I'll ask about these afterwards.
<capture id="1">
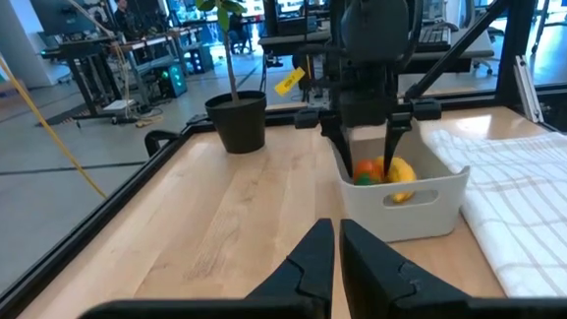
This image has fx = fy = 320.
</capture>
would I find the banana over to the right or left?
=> right
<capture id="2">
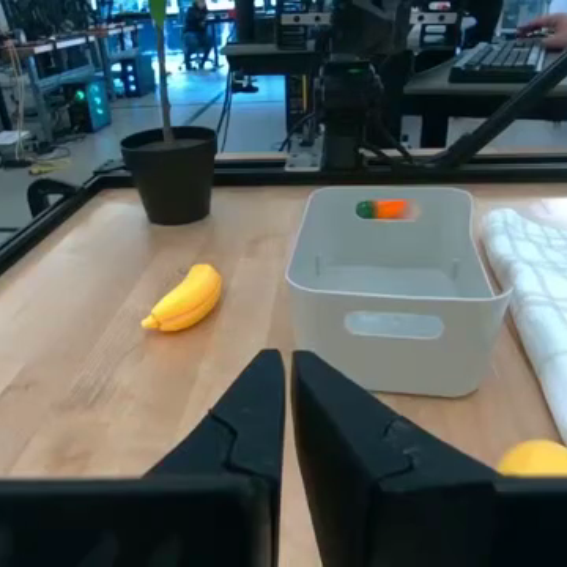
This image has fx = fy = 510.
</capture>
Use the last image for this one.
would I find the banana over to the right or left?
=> left
